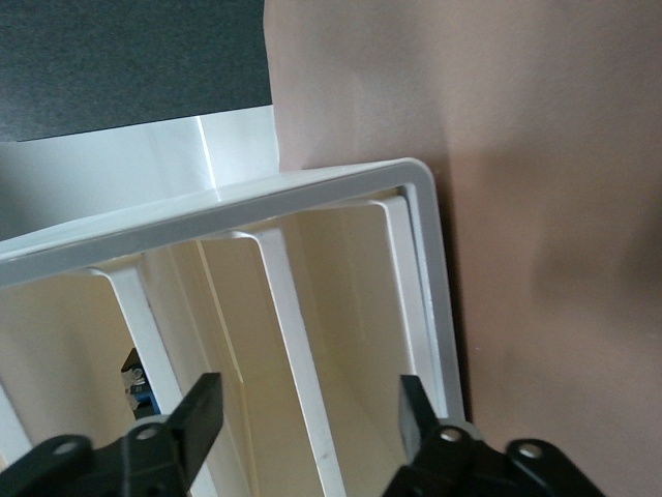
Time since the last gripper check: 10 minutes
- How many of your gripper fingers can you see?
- You can see two gripper fingers.
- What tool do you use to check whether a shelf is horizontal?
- A spirit level
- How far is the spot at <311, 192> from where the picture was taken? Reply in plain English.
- The depth is 186 mm.
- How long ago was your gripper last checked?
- 10 minutes ago
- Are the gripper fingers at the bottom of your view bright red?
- No, they're black.
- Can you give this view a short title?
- Gripper Over a Divided White Container
